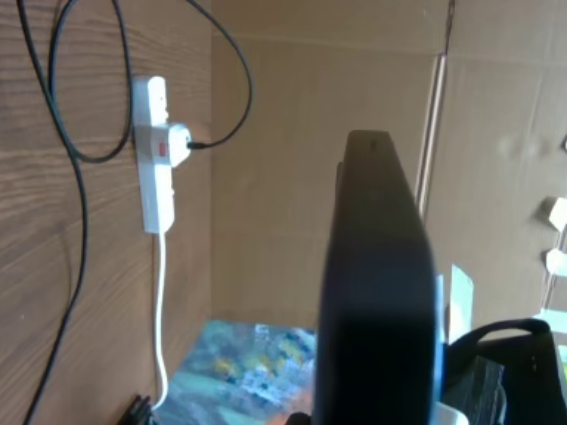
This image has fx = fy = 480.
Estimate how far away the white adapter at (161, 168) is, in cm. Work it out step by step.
Physical span ~ 21.0 cm
Endpoints: (161, 77), (161, 233)
Span in pixels = 233 - 77 = 156 px
Distance = focal length * physical span / span in pixels = 480 * 21.0 / 156 = 64.6 cm
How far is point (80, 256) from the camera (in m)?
0.509
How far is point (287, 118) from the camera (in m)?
0.966
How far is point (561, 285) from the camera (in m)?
1.063
